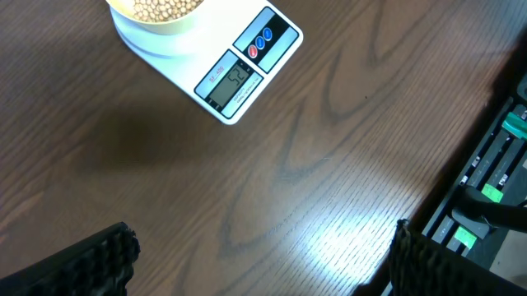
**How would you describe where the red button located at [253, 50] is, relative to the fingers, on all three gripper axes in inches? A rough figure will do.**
left: 1 inch, up: 1 inch and forward: 11 inches

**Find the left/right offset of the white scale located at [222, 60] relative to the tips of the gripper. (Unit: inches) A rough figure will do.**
left: 2 inches

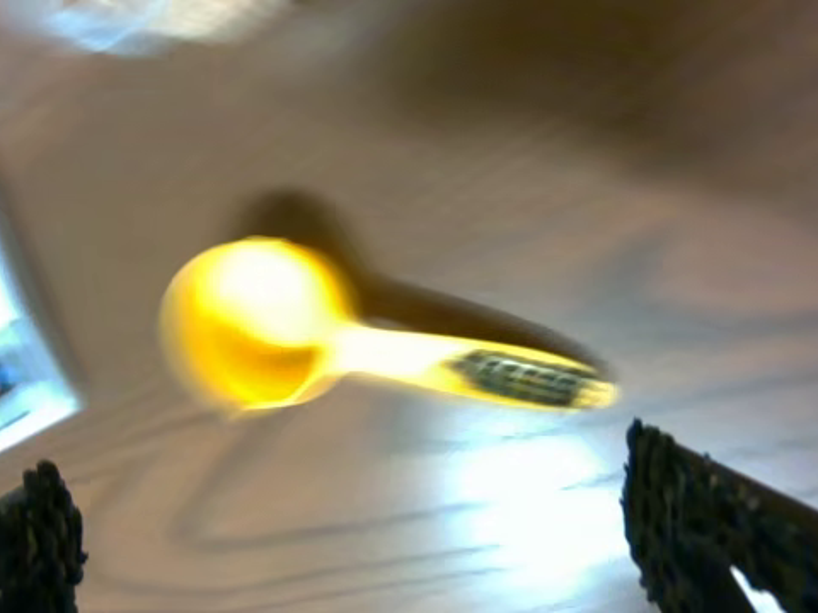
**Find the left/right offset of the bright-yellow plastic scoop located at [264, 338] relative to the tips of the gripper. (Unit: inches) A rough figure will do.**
left: 1 inch

